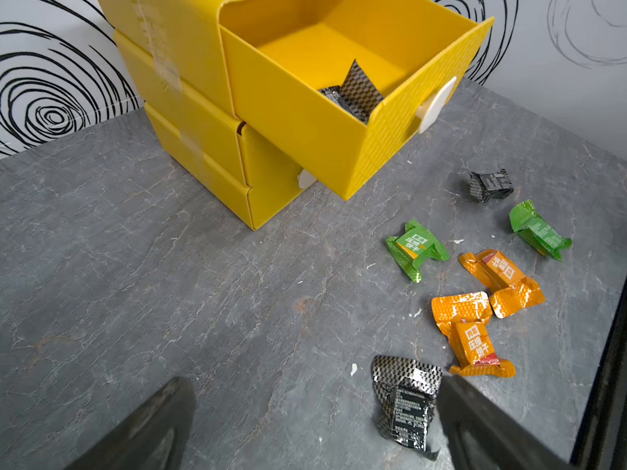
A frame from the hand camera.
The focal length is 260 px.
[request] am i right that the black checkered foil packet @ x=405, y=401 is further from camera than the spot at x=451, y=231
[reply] no
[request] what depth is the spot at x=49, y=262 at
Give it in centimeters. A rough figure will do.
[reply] Estimated at 30 cm.
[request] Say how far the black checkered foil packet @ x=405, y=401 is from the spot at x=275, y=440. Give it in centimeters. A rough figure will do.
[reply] About 12 cm apart.
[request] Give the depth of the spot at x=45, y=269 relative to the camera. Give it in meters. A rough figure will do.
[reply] 0.30 m.
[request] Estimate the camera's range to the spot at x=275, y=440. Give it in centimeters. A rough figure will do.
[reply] I'd estimate 23 cm.
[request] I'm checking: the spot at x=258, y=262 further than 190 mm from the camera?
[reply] yes
